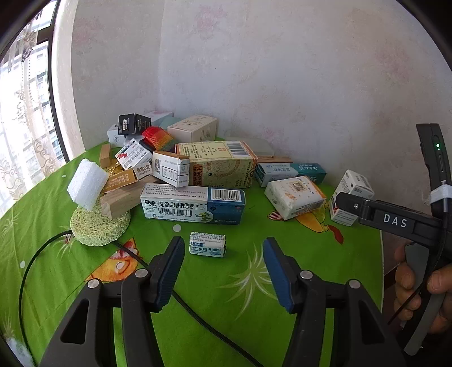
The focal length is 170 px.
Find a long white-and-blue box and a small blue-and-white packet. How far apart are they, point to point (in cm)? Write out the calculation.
Long white-and-blue box: at (193, 204), depth: about 17.5 cm
Small blue-and-white packet: at (208, 244), depth: about 15.3 cm
Gap in the image plane: about 3.9 cm
Depth gap = 17.5 - 15.3 = 2.2 cm
Total distance = sqrt(gap in the image plane^2 + depth gap^2) = sqrt(3.9^2 + 2.2^2) = 4.5 cm
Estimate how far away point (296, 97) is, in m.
0.247
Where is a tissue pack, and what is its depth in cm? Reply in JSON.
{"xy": [295, 196], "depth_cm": 20.4}
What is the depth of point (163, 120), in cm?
35.5
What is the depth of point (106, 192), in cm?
16.6
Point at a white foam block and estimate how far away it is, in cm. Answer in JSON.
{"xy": [87, 184], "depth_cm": 14.3}
